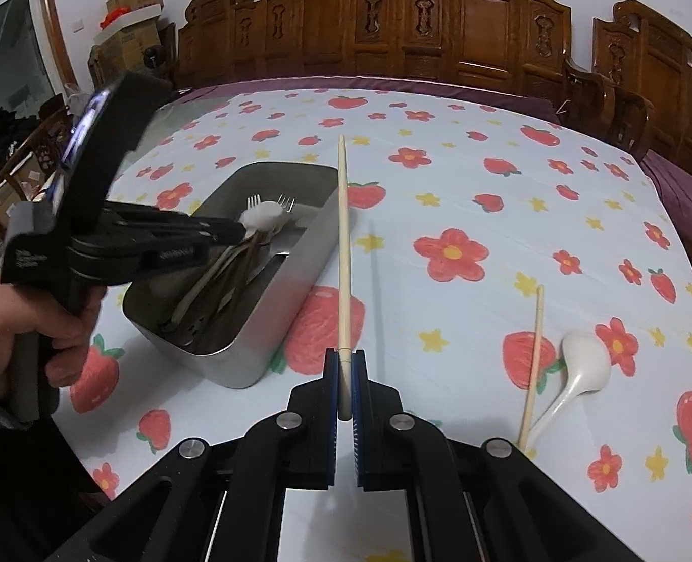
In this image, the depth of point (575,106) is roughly 25.2 inches.
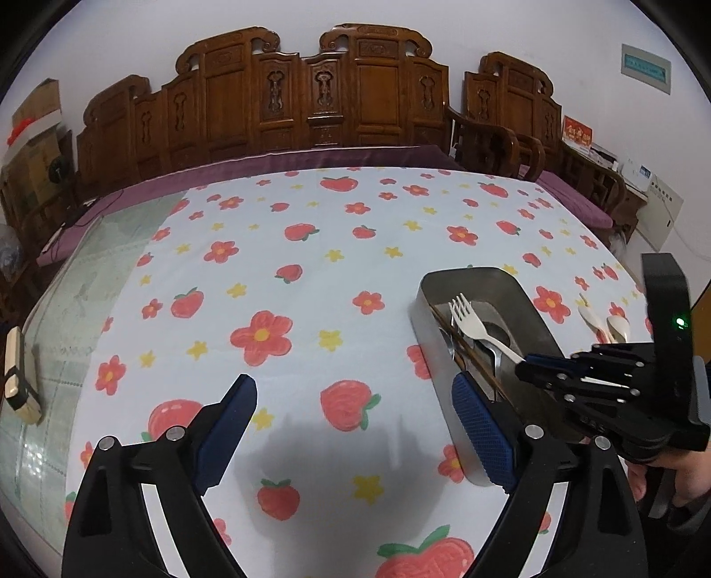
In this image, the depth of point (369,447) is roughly 8.1 inches.
